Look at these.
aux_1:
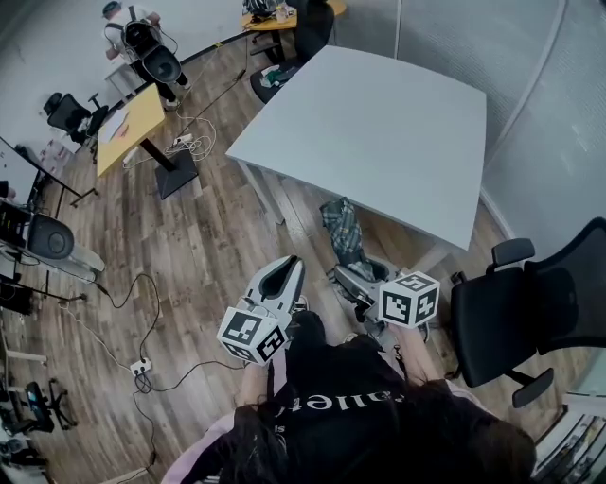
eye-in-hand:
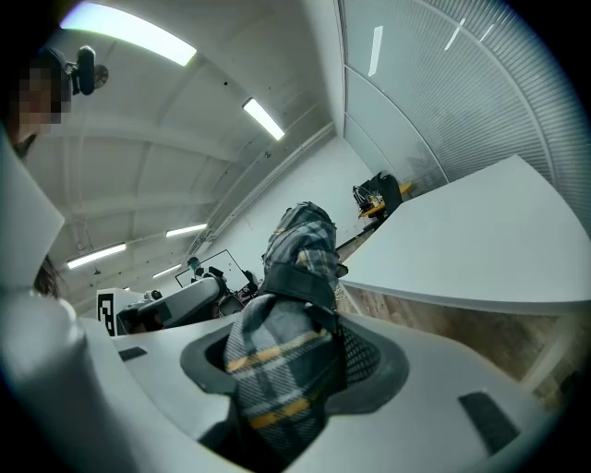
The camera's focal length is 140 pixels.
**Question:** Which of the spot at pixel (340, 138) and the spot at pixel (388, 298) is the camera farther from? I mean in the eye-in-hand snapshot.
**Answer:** spot at pixel (340, 138)

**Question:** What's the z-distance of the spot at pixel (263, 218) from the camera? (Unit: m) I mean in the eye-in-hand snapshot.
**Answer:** 4.21

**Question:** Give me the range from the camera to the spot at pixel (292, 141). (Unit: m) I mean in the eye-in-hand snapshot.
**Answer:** 3.32

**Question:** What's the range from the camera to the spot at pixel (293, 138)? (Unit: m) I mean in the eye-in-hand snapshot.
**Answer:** 3.24

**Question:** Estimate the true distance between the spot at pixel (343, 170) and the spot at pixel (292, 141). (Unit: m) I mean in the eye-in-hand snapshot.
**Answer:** 1.59

